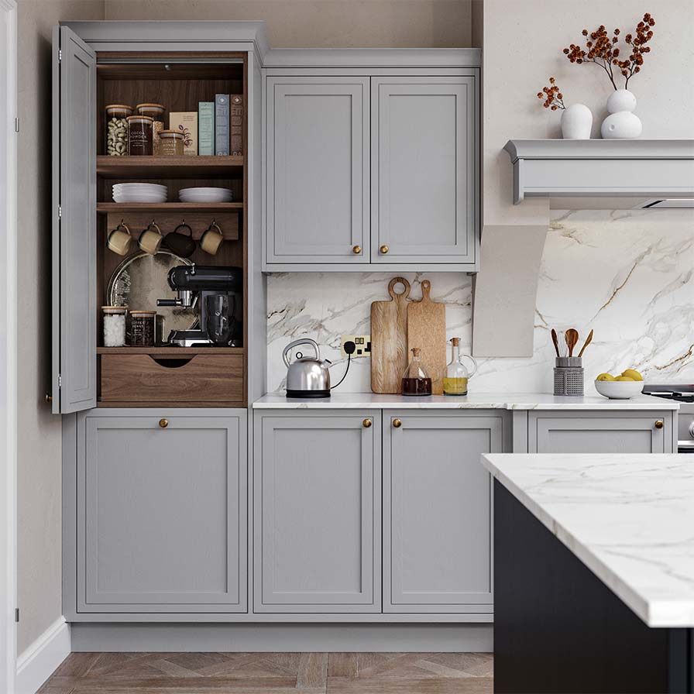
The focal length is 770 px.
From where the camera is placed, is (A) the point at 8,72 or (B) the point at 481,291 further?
(B) the point at 481,291

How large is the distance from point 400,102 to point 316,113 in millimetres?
341

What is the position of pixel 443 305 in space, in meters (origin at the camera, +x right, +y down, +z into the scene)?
(0.43, -0.18, 3.39)

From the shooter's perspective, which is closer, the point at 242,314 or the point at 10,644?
the point at 10,644

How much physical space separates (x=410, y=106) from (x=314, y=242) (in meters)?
0.67

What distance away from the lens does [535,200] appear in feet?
9.92

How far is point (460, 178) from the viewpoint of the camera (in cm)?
310

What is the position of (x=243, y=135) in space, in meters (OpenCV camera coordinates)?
(-0.40, -0.81, 2.95)

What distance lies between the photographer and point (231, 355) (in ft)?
9.61

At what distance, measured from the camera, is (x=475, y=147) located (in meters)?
3.10

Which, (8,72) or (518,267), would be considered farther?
(518,267)

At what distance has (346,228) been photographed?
10.2ft

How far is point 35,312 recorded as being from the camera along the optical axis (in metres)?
2.60

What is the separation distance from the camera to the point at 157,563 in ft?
9.52

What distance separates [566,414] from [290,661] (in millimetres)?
1396

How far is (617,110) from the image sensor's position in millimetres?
2930

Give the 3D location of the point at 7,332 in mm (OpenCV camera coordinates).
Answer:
(-1047, -44, 2367)

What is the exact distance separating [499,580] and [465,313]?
1756 millimetres

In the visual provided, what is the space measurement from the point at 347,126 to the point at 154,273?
3.34ft

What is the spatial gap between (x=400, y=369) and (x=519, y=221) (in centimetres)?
82

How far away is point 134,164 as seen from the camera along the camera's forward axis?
2.94 metres
